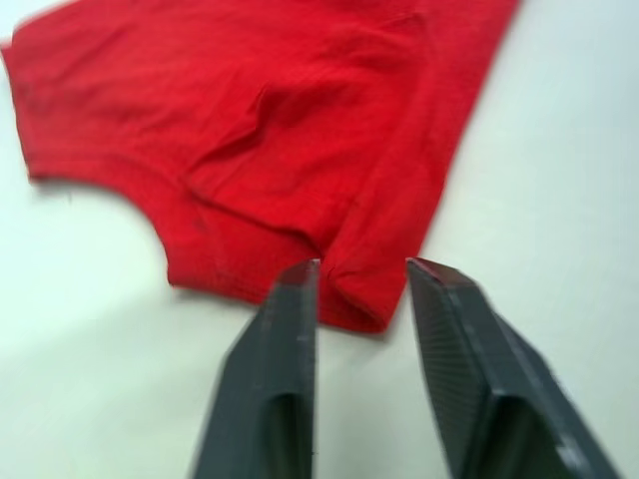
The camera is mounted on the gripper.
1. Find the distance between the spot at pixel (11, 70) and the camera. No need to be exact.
27 cm
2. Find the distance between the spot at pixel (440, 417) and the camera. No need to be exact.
7 cm
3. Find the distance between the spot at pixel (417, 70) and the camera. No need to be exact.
18 cm
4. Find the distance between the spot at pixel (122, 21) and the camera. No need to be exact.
27 cm
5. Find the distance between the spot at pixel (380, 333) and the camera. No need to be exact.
12 cm
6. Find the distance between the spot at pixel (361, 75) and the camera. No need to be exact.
18 cm
